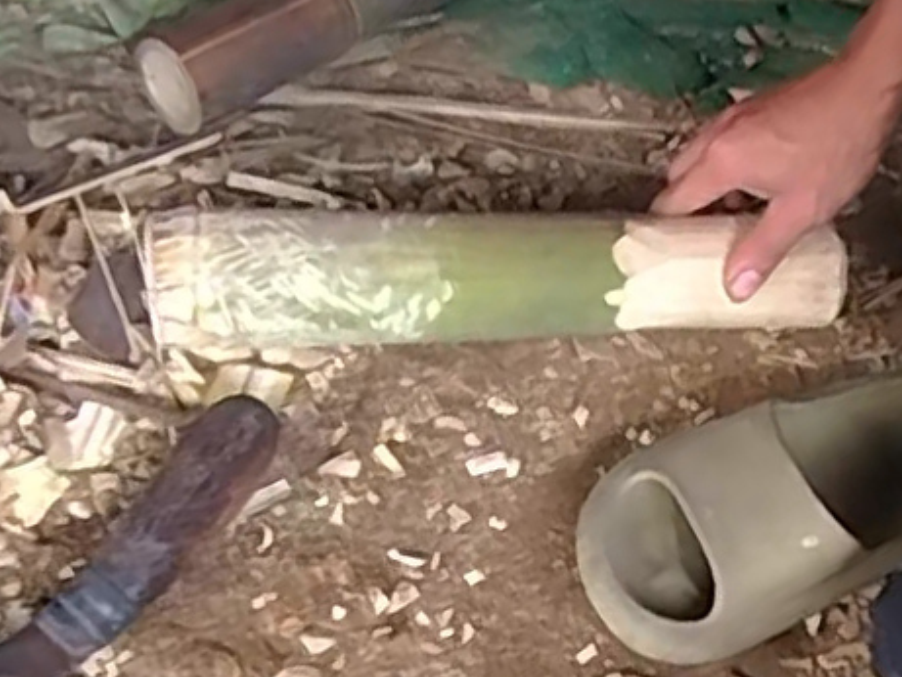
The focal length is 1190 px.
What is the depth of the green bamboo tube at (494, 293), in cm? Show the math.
Edges: (145, 280), (848, 280)
Real span ~ 36.8 cm
Apparent span = 848 - 145 = 703 px
Depth = focal length * real span / apparent span = 1190 * 36.8 / 703 = 62.3 cm
